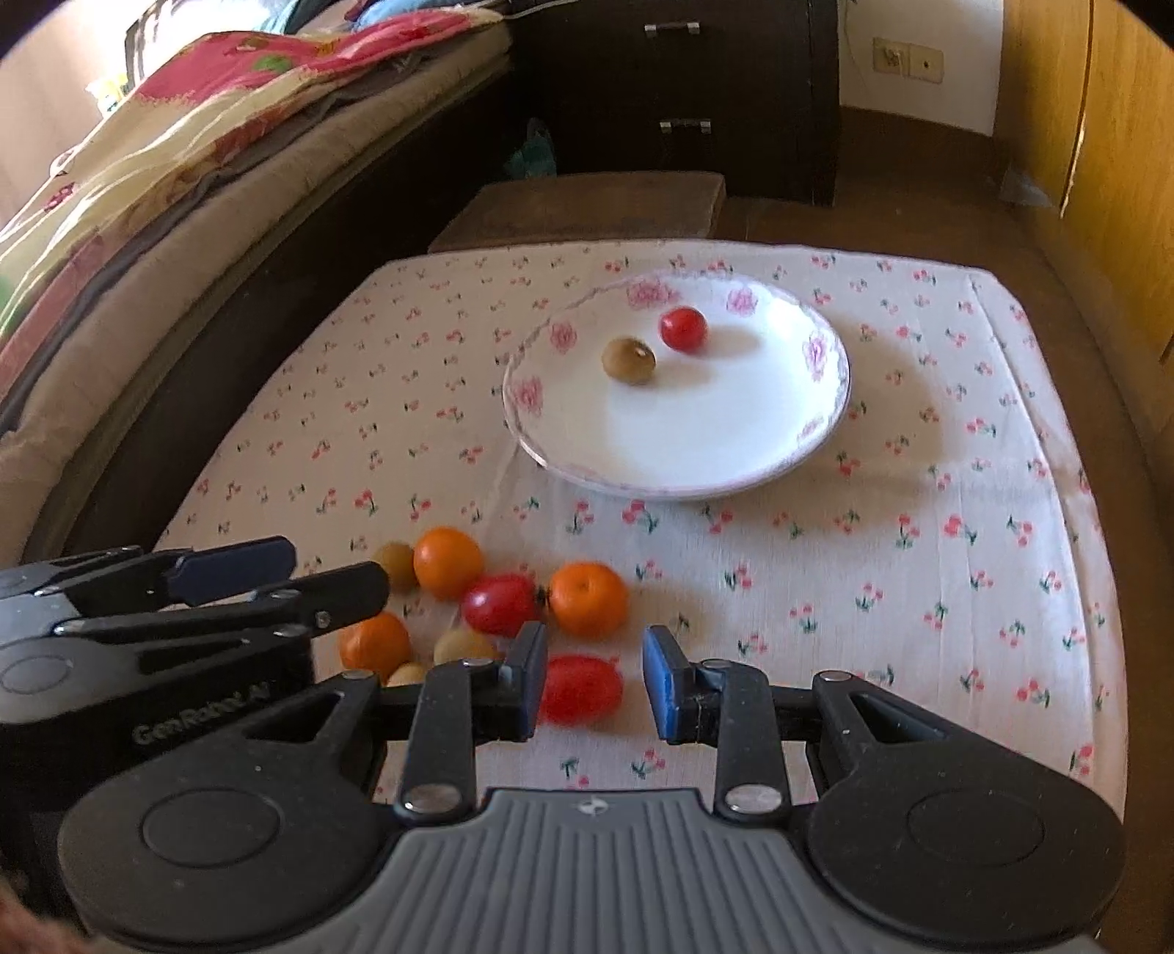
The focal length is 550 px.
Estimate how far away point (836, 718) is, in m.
0.074
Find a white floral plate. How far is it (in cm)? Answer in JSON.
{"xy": [719, 422], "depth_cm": 28.6}
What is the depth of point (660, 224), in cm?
43.5
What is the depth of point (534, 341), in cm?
31.5
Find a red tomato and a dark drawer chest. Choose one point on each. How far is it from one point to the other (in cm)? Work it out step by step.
Red tomato: pixel (495, 607), depth ≈ 22.7 cm
Dark drawer chest: pixel (731, 87), depth ≈ 71.4 cm
Gap across the image ≈ 82.2 cm
Depth gap = 71.4 − 22.7 = 48.7 cm
Straight-line distance = √(gap across the image² + depth gap²) = √(82.2² + 48.7²) = 95.5 cm
